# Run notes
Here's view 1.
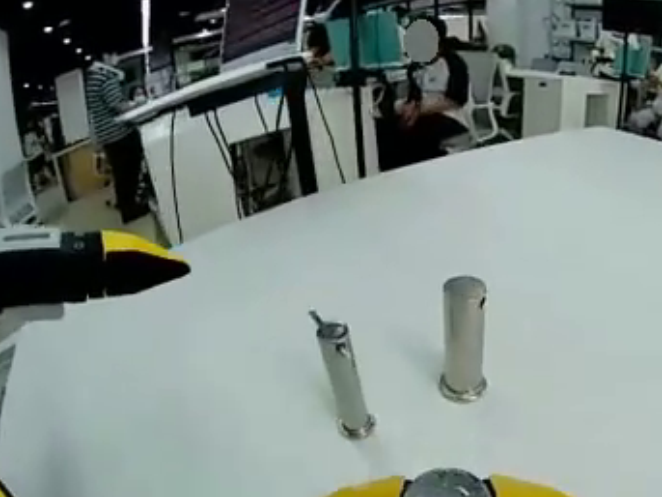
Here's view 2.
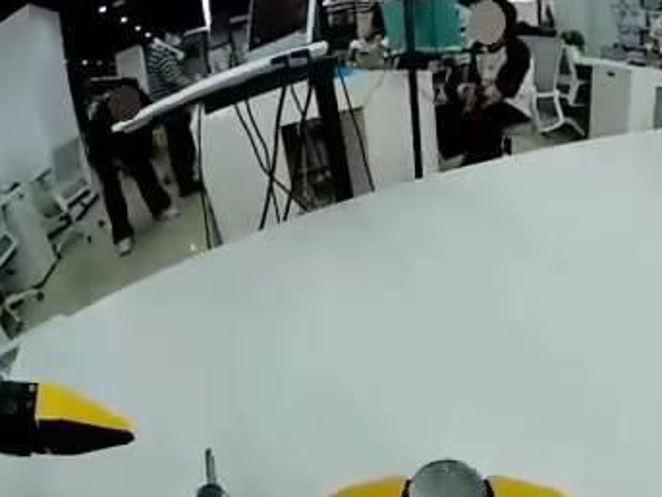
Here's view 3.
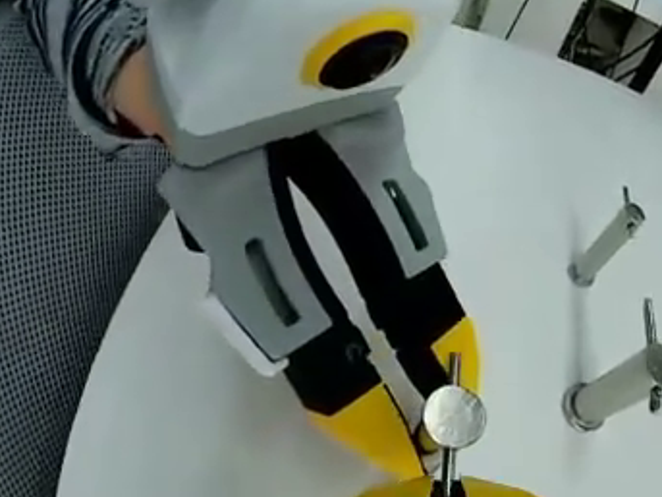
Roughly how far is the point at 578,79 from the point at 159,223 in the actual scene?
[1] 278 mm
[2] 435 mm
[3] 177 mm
2
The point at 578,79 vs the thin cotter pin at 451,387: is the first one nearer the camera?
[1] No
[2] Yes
1
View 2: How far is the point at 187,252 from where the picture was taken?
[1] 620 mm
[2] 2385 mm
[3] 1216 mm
2
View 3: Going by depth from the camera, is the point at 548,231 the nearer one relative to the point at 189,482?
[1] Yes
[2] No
2
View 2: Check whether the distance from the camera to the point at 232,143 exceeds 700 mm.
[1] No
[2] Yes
2
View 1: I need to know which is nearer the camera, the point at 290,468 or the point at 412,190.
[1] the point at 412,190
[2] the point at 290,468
2
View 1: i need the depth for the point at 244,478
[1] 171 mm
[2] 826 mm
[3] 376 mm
1
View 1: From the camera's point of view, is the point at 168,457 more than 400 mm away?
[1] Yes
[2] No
2
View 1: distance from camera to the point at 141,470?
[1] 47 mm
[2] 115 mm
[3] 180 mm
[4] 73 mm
3
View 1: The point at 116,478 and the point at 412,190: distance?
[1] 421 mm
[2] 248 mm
1
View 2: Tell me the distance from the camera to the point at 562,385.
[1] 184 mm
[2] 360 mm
1
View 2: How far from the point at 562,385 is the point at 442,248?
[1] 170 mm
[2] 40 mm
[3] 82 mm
1
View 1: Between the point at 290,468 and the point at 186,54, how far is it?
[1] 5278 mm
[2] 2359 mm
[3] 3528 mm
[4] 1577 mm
1
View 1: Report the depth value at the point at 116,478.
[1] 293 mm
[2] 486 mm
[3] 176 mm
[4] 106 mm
3
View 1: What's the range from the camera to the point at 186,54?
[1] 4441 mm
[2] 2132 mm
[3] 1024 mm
1
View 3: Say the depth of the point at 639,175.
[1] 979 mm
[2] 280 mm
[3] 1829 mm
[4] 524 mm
2
